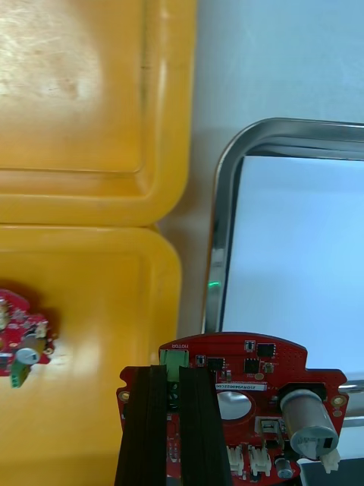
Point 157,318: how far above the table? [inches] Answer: 2.7
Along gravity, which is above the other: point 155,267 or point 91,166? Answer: point 155,267
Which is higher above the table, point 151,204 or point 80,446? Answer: point 151,204
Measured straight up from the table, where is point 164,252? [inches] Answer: 2.6
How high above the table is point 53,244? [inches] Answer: 2.6
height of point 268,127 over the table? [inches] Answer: 1.1
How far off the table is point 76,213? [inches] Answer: 2.6
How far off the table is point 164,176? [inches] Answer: 2.7
